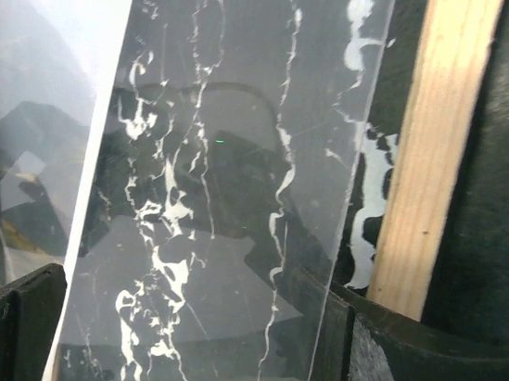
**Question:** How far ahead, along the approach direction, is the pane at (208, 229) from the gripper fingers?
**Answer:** 1.7in

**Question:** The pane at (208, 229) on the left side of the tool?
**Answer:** no

